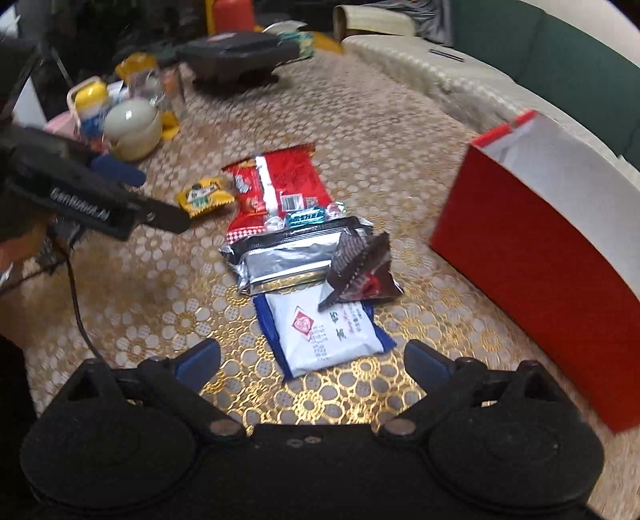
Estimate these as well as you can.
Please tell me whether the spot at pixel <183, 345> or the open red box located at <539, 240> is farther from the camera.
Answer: the spot at pixel <183, 345>
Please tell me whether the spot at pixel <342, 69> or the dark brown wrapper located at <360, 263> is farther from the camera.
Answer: the spot at pixel <342, 69>
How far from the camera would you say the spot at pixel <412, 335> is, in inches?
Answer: 8.0 in
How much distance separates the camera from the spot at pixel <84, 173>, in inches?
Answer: 4.4 in
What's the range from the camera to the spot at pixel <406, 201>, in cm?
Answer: 28.5 cm
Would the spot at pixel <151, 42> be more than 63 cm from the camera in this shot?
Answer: yes
